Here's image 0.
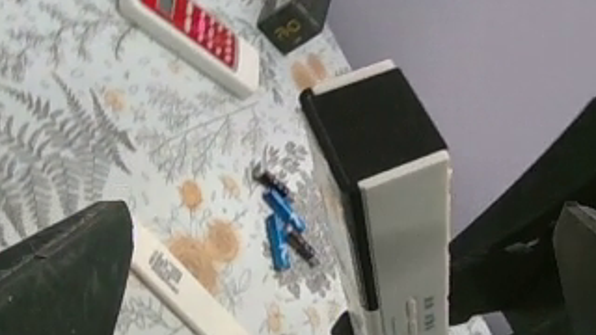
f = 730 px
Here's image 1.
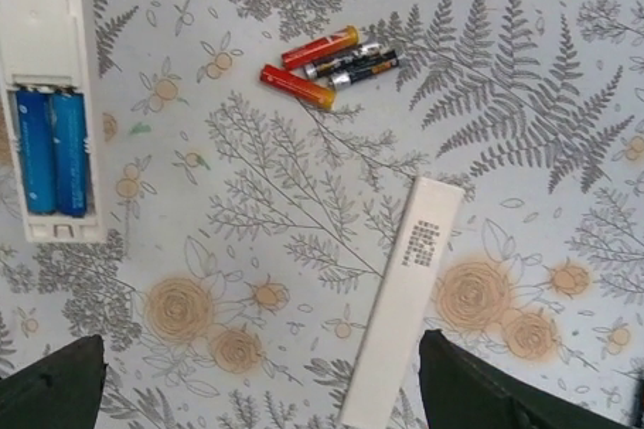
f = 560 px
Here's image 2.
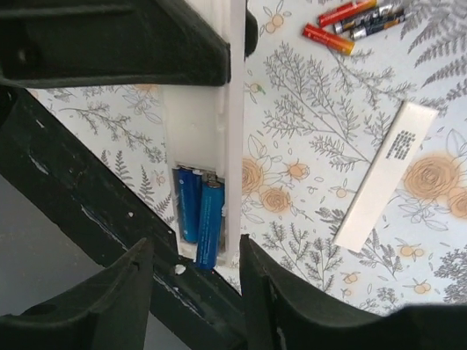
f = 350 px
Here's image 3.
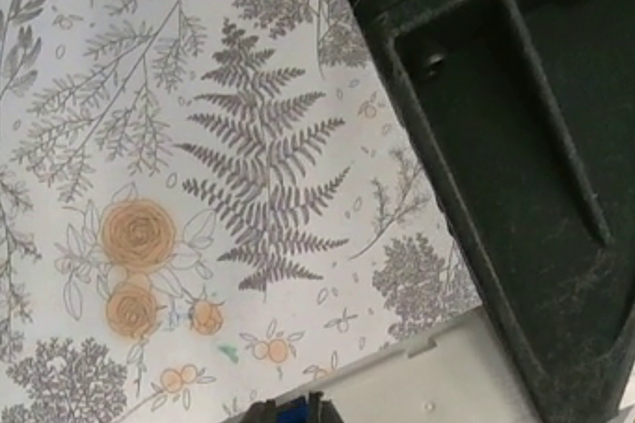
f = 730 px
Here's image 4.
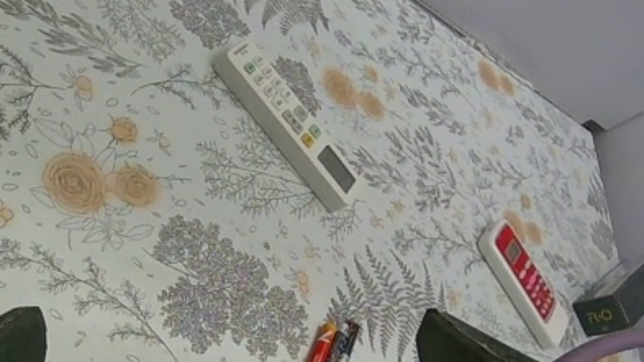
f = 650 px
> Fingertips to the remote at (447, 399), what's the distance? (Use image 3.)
3.1 centimetres
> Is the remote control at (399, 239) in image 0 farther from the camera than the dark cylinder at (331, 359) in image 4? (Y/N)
N
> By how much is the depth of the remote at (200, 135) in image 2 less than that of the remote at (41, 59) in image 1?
4.1 centimetres
